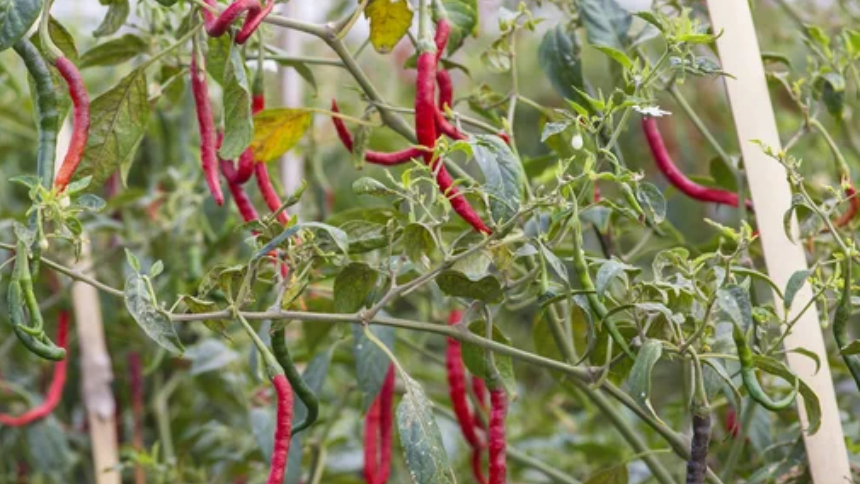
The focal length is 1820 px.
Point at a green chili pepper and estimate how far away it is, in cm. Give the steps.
Location: (593, 292)
Edges: (573, 229), (630, 358)
Apparent size = √((630 - 573)² + (358 - 229)²) = 141 px
Actual size ≈ 6.7 cm
Distance from the camera = focal length · actual size / apparent size = 1820 · 6.7 / 141 = 86.5 cm
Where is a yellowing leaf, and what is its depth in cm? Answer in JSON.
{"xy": [389, 19], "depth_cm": 97.1}
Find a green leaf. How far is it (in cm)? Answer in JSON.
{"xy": [424, 450], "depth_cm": 89.3}
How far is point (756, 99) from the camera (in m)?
1.018
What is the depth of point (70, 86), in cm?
89.1
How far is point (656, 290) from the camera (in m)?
0.923
